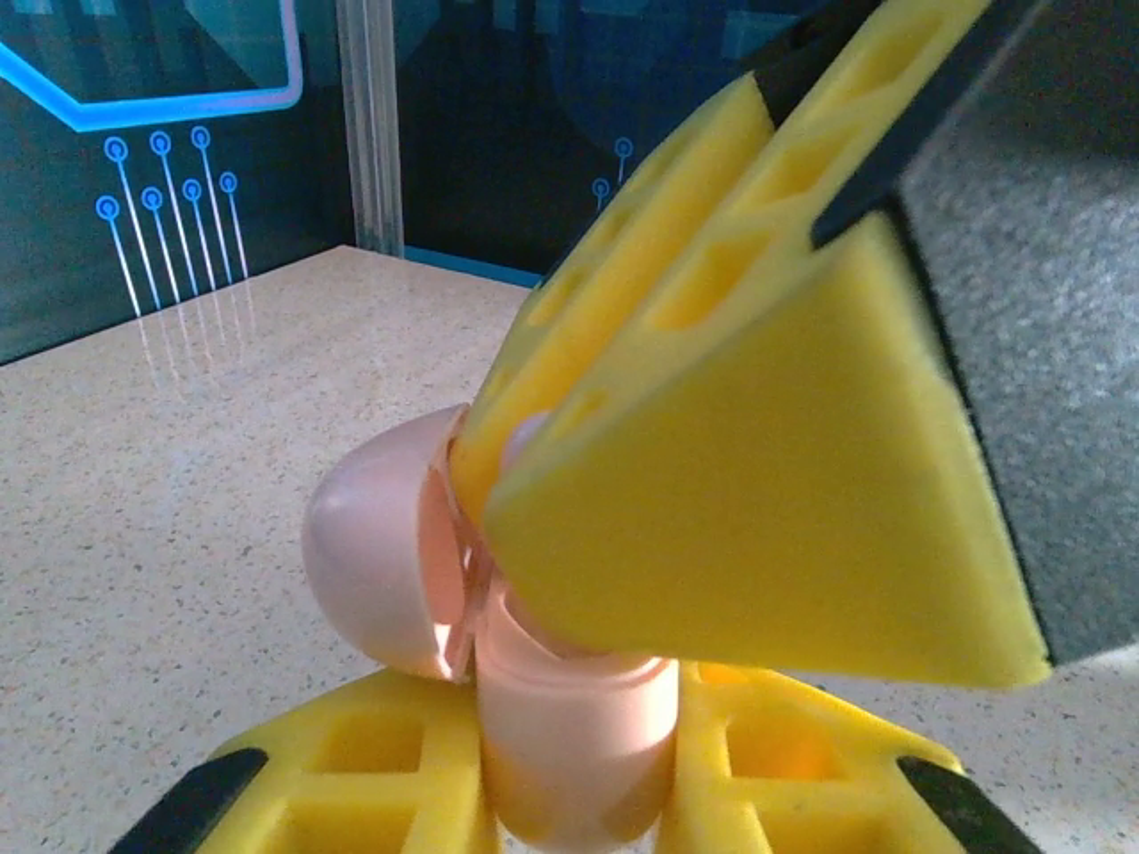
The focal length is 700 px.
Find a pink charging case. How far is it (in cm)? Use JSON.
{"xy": [573, 714], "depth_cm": 6.0}
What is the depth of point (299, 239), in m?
0.688
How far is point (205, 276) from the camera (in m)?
0.601
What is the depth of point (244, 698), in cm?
26.5
